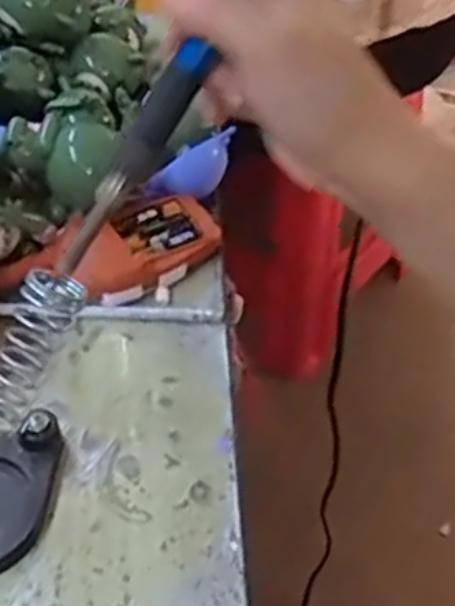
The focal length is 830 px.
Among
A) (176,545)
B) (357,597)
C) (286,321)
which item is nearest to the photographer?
(176,545)

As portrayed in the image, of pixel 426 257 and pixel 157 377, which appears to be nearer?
pixel 426 257

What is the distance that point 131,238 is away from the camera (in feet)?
1.735

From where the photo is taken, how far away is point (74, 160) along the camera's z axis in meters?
0.514

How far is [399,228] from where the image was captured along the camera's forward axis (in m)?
0.354

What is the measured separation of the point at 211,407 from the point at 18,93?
0.272 m

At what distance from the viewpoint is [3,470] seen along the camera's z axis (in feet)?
1.423

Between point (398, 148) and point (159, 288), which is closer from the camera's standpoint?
point (398, 148)

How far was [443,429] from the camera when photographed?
1.174 m

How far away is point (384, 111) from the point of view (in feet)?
1.101

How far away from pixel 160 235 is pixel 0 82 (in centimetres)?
17.0

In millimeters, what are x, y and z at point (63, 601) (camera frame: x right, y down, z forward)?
(-78, 140, 392)

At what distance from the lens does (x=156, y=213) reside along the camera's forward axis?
54.7cm

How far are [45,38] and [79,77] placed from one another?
0.038 metres

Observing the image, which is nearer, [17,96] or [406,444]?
[17,96]

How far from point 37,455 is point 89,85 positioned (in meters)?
0.301

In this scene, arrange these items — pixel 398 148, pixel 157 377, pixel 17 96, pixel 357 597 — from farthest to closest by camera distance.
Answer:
pixel 357 597 → pixel 17 96 → pixel 157 377 → pixel 398 148

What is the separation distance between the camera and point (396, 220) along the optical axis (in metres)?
0.352

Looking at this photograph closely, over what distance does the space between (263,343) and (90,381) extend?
2.875 ft

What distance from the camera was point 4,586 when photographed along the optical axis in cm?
39.6

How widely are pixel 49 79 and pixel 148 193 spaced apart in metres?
0.122

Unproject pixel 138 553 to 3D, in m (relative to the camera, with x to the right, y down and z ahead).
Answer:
(-0.044, 0.122, 0.411)

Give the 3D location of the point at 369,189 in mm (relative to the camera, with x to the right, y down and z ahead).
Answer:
(58, -47, 346)
